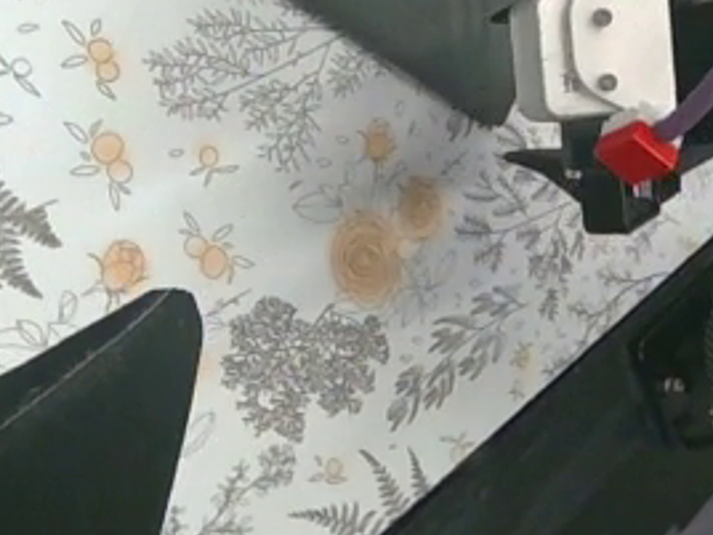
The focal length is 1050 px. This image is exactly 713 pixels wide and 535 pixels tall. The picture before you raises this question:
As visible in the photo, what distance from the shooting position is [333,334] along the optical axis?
1.486ft

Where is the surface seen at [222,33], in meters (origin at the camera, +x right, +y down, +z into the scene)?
(-0.054, -0.096, 0.427)

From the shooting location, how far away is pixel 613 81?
31.4 cm

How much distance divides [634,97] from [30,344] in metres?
0.22

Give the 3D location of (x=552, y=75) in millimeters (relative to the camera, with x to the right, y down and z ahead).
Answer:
(60, -59, 313)

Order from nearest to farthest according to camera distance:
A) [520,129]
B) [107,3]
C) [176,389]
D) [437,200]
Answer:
[176,389]
[107,3]
[437,200]
[520,129]

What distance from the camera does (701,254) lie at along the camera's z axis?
0.64 m

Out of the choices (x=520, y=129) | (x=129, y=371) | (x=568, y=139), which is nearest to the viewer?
(x=129, y=371)

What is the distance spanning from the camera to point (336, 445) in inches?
17.68

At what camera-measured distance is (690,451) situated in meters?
0.61

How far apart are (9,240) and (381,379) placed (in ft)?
0.57

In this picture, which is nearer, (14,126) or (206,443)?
(14,126)

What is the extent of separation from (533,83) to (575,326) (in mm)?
260

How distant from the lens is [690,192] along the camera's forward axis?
640mm

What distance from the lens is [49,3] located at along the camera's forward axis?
382 mm

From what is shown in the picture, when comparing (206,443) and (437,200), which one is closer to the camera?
(206,443)

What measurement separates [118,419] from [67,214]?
0.898 ft

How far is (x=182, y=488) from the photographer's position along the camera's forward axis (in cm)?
40.2

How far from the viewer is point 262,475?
0.42 m

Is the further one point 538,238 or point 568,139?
point 538,238

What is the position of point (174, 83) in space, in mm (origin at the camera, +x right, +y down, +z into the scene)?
(-71, -72, 412)

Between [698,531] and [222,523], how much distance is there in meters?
0.33

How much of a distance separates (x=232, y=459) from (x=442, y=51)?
215mm
